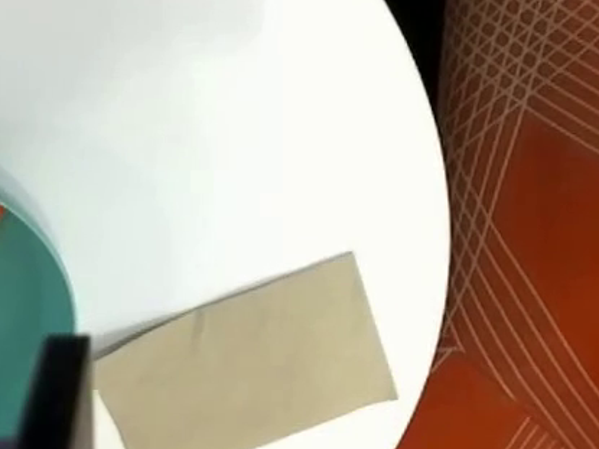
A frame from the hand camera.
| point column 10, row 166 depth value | 21.2 inches |
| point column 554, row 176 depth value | 37.8 inches |
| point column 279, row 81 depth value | 21.9 inches |
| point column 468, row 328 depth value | 40.2 inches |
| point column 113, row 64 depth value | 20.8 inches |
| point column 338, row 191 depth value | 23.3 inches |
